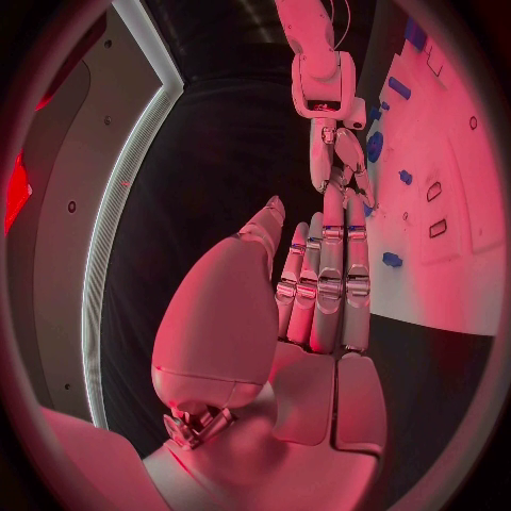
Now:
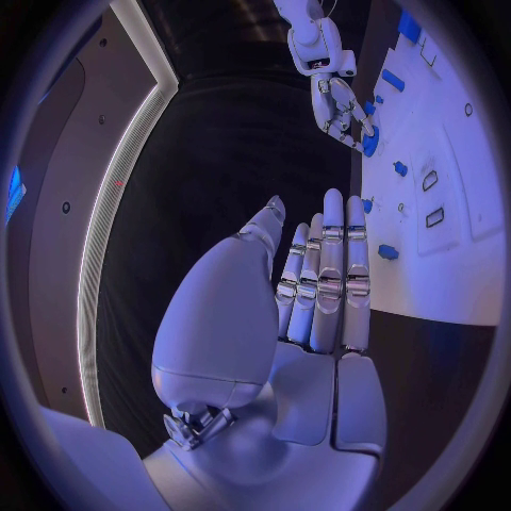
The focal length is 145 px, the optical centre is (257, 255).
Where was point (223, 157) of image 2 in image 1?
[228, 159]
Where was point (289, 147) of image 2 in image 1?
[294, 150]
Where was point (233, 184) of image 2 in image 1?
[239, 187]
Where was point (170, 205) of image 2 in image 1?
[176, 207]
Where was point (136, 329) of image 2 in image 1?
[140, 328]
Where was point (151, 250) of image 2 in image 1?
[156, 251]
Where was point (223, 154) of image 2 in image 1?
[228, 157]
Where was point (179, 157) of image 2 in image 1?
[184, 158]
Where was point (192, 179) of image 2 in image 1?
[197, 181]
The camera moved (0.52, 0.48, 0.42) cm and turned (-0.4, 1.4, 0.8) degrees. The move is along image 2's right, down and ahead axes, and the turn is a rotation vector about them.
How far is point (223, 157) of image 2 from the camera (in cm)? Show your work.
In image 1: (228, 159)
Lens distortion: too large to triangulate
Estimated depth ≈ 64.9 cm
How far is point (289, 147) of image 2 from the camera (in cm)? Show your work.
In image 1: (294, 150)
Lens distortion: too large to triangulate
Estimated depth ≈ 58.2 cm
